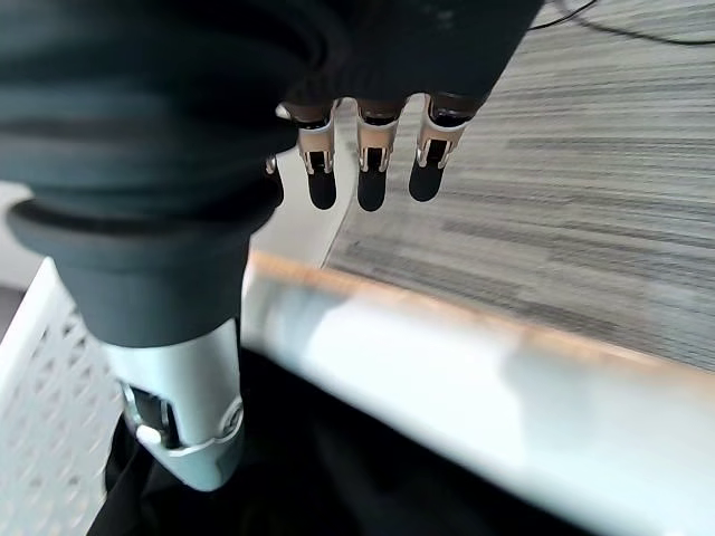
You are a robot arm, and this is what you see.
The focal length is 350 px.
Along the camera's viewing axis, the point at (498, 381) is 3.8 inches out.
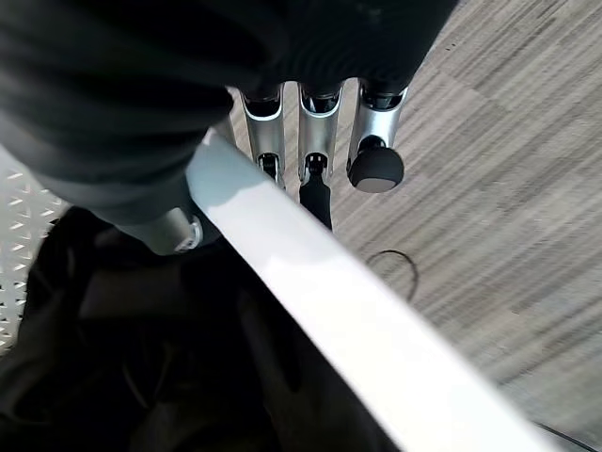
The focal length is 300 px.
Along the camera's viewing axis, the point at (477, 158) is 25.4 inches out.
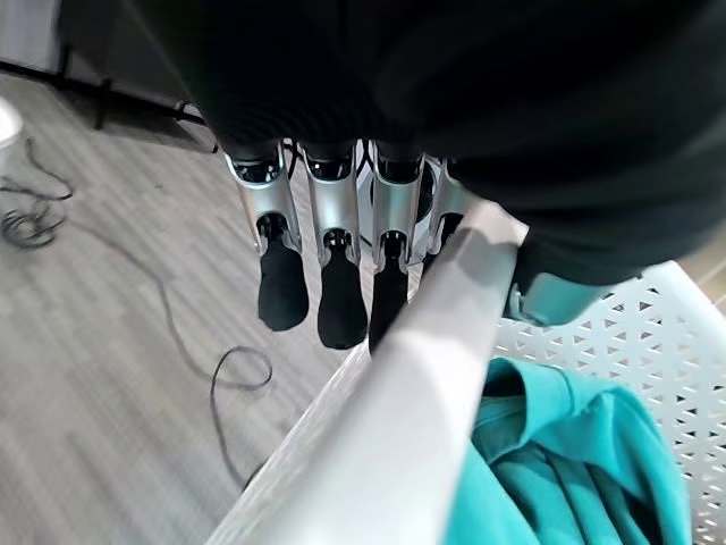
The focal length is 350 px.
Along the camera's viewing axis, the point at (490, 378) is 6.6 inches out.
